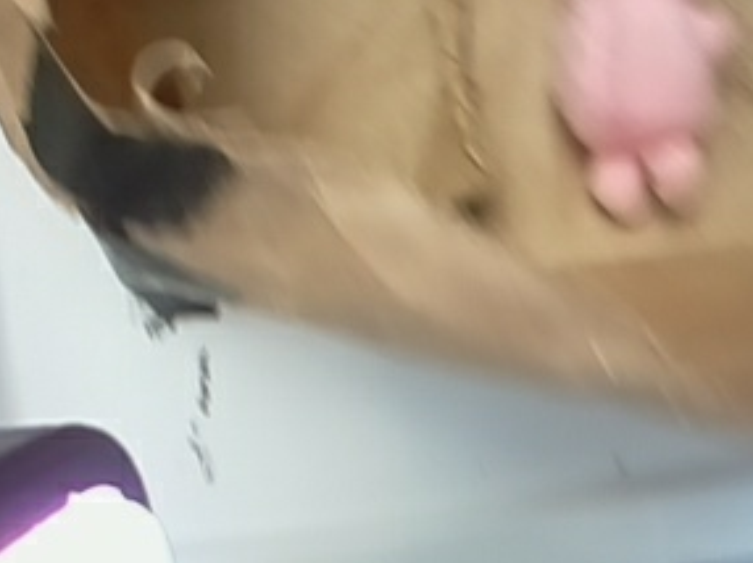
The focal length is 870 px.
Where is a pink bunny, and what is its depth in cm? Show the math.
Location: (643, 46)
Endpoints: (561, 25), (727, 19)
Span in the image = √((727 − 561)² + (25 − 19)²) = 166 px
Physical span ≈ 4.6 cm
Distance from the camera = focal length × physical span / span in the image = 870 × 4.6 / 166 = 24.1 cm
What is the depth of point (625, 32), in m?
0.235
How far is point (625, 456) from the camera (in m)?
0.230
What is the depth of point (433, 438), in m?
0.234
